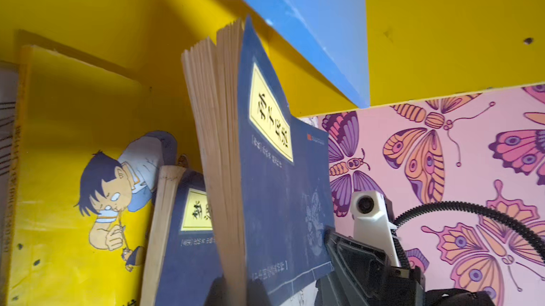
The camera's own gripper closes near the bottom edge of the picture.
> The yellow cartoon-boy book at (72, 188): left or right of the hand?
Looks like left.
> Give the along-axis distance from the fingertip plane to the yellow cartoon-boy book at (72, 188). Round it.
Approx. 0.05 m.
